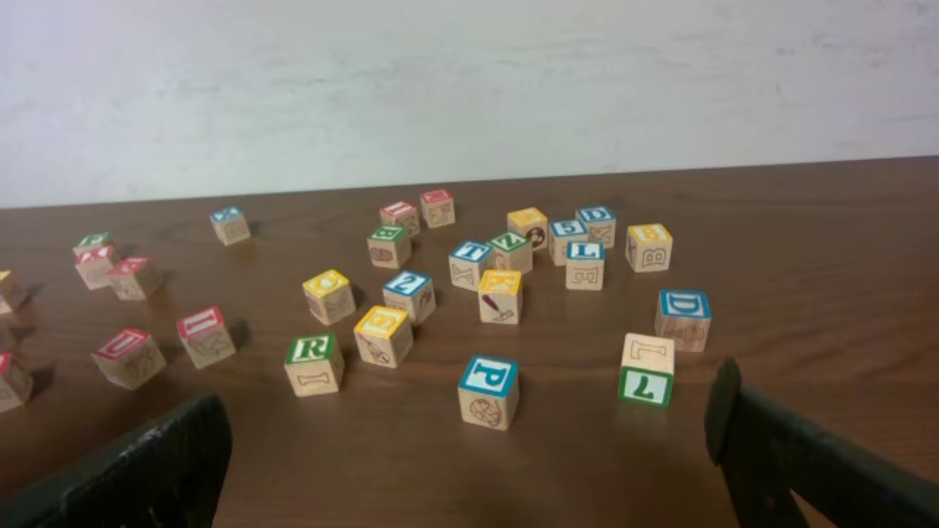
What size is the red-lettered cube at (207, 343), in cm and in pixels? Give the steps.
Real span: about 3.9 cm
Endpoints: (195, 314), (216, 362)
Apparent span = sqrt((216 - 195)^2 + (362 - 314)^2) = 52 px
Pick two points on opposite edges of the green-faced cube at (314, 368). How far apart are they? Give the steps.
Real span: about 3.9 cm
Endpoints: (310, 337), (318, 393)
Apparent span = sqrt((318 - 310)^2 + (393 - 337)^2) = 57 px
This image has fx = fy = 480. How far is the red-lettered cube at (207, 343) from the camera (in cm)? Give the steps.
Depth = focal length * real span / apparent span = 480 * 3.9 / 52 = 36.0 cm
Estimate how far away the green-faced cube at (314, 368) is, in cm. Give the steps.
Depth = focal length * real span / apparent span = 480 * 3.9 / 57 = 32.8 cm
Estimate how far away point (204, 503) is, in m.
0.084
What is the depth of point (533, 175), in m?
0.612
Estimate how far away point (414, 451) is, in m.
0.283
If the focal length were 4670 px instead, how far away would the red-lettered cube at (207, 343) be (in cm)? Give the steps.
Depth = focal length * real span / apparent span = 4670 * 3.9 / 52 = 350.2 cm
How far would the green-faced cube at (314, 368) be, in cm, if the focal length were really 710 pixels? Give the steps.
Depth = focal length * real span / apparent span = 710 * 3.9 / 57 = 48.6 cm
